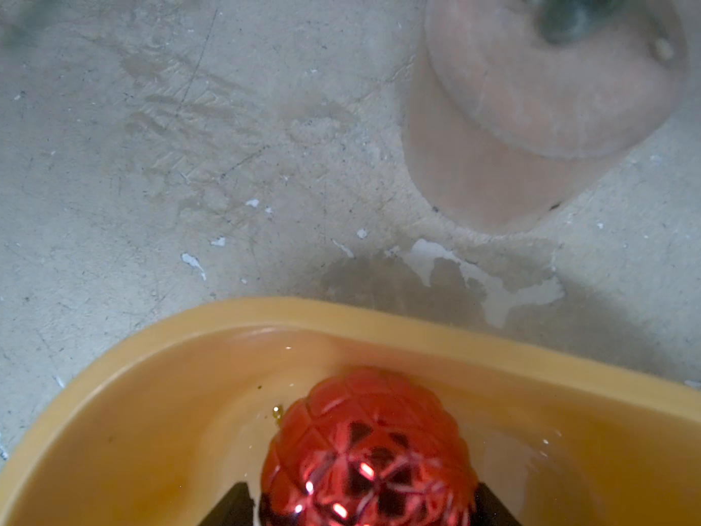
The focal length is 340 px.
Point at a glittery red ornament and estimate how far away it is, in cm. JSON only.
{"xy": [369, 477], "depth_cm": 7.0}
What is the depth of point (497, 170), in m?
0.105
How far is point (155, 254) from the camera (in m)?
0.135
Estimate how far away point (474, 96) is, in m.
0.095
